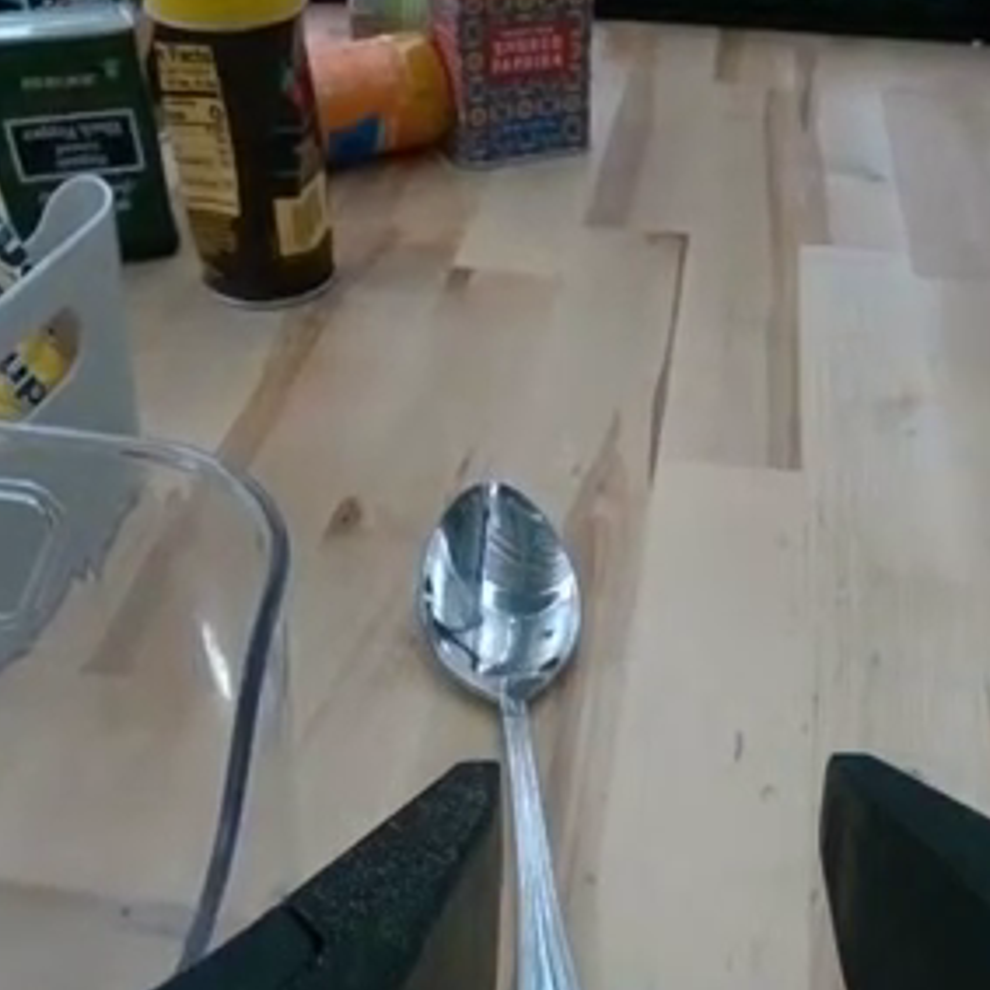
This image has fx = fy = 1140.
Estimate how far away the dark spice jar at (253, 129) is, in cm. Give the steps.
True span ~ 4.8 cm
Endpoints: (170, 139), (316, 123)
Span in pixels = sqrt((316 - 170)**2 + (139 - 123)**2) = 147 px
Depth = focal length * true span / span in pixels = 1140 * 4.8 / 147 = 37.2 cm
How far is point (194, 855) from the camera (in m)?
0.236
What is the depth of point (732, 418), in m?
0.358
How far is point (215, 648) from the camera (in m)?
0.281
